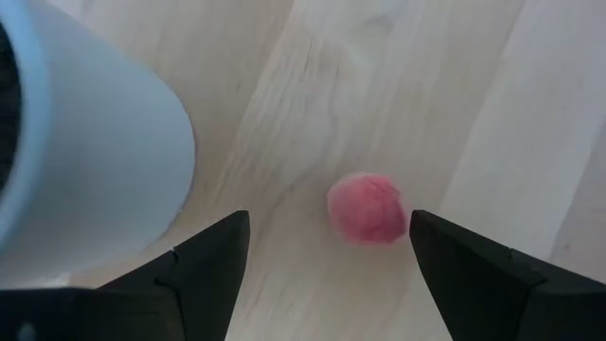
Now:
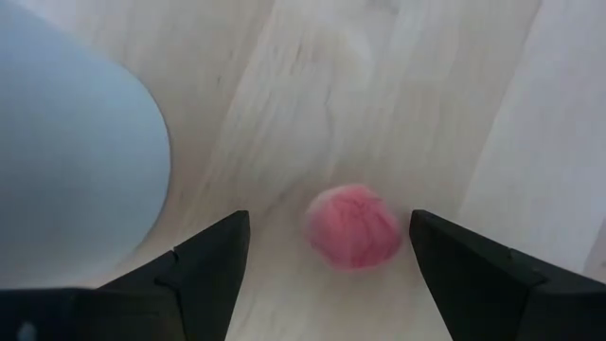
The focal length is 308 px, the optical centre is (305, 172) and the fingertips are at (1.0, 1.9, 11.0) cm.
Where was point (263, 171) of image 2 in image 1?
[276, 165]
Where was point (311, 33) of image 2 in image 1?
[318, 46]
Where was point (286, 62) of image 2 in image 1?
[296, 70]
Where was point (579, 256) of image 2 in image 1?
[546, 241]
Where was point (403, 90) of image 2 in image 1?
[396, 94]
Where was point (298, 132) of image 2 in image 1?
[307, 130]
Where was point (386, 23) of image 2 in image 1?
[381, 37]
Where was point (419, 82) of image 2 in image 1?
[410, 88]
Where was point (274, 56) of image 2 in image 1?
[286, 65]
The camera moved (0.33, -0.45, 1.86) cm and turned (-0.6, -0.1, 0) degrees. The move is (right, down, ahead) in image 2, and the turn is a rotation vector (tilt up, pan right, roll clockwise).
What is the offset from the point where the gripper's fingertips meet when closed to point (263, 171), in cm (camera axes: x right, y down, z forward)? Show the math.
In image 1: (276, 165)
Lens distortion: small
Corrected for the turn = (276, 165) rotated by (0.6, 0.1, 0) degrees = (277, 162)
Disparity in x = 277 - 263 = 14 px
Pixels from centre = 277 - 305 = -28 px
Depth = (focal length × move right - pixels from centre × move ahead) / disparity = (308 × 0.33 - (-28) × 1.86) / 14 = (101.64 - (-52.08)) / 14 = 153.72 / 14 = 11.0 cm
Right of the camera = (x - centre x) × depth / focal length = (263 - 305) × 11.0 / 308 = -1.5 cm
Down from the camera = (y - centre y) × depth / focal length = (171 - 172) × 11.0 / 308 = 0.0 cm
Offset = (right, down, depth) - fingertips = (-1.5, 0.0, 11.0) - (1.0, 1.9, 11.0) = (-2.5, -1.9, 0.0) cm
Between the fingers? no
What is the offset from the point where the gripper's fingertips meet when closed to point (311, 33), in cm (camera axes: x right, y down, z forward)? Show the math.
In image 1: (318, 46)
Lens distortion: small
Corrected for the turn = (318, 46) rotated by (0.6, 0.1, 0) degrees = (319, 42)
Disparity in y = 42 - 33 = 9 px, too small to triangulate
Depth ≈ 11.6 cm
Right of the camera = (x - centre x) × depth / focal length = (311 - 305) × 11.6 / 308 = 0.2 cm
Down from the camera = (y - centre y) × depth / focal length = (33 - 172) × 11.6 / 308 = -5.2 cm
Offset = (right, down, depth) - fingertips = (0.2, -5.2, 11.6) - (1.0, 1.9, 11.0) = (-0.8, -7.1, 0.6) cm
Between the fingers? no
